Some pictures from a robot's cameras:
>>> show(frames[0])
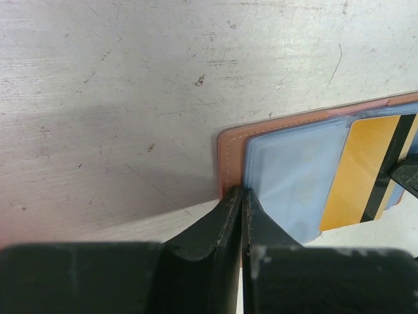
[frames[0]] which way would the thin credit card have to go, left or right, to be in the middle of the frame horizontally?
left
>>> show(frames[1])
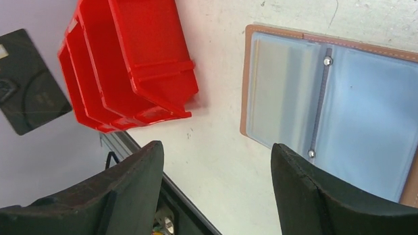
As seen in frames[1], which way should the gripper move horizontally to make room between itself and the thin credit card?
right
